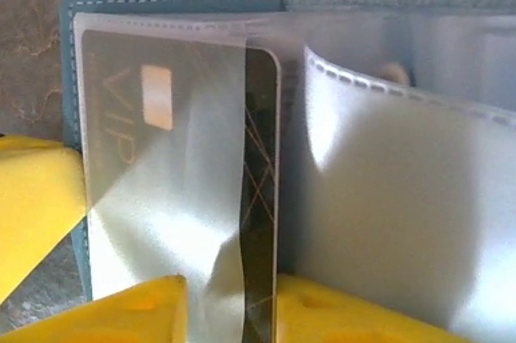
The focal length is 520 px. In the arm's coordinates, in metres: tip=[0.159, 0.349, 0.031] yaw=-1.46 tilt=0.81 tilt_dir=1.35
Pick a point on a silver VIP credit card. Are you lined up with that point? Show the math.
Silver VIP credit card: pixel (182, 188)
Spot straight below the gripper: (229, 299)
Gap right in the image ≈ -0.010 m
Gap up in the image ≈ 0.019 m
Image right, in the arm's axes = (cos(yaw), sin(yaw)) = (cos(-1.46), sin(-1.46)) = (0.111, -0.994)
Image up, in the arm's axes = (-sin(yaw), cos(yaw)) = (0.994, 0.111)
Move = gap right × image right + gap up × image up = -0.010 × (0.111, -0.994) + 0.019 × (0.994, 0.111) = (0.018, 0.012) m
Goal = tip + move = (0.159, 0.349) + (0.018, 0.012) = (0.177, 0.361) m
Distance to move = √(0.018² + 0.012²) = 0.022 m
Lined up (within 0.02 m)? 0.022 ≥ 0.02, so no
